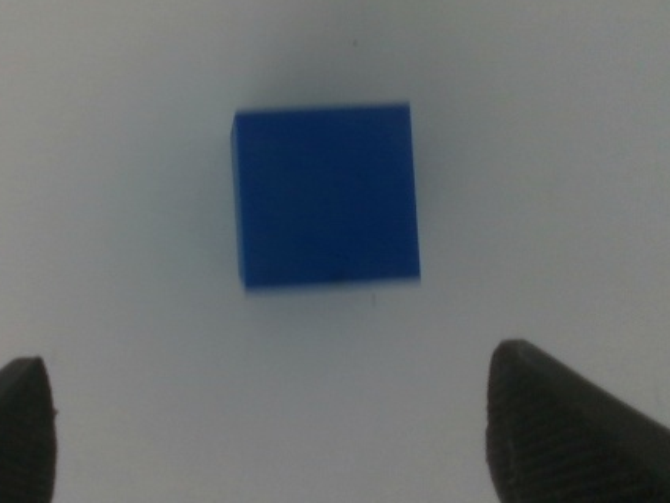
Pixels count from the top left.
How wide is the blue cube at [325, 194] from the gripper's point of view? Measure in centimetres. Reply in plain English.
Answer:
For the blue cube at [325, 194], the width is 5.2 centimetres.
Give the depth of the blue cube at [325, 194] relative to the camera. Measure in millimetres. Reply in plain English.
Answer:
Looking through the camera, the blue cube at [325, 194] is about 201 millimetres away.
